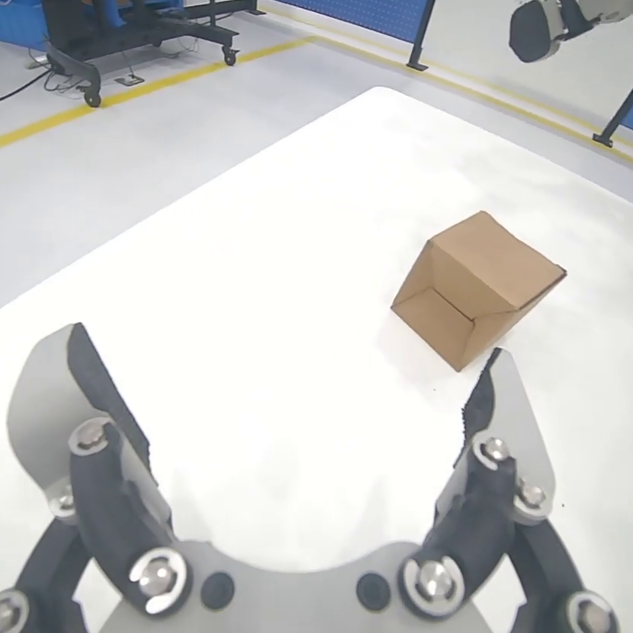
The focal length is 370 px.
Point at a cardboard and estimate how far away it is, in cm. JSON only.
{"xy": [473, 281], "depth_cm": 25.6}
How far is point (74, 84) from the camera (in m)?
1.786
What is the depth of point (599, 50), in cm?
207.9
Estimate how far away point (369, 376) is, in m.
0.282
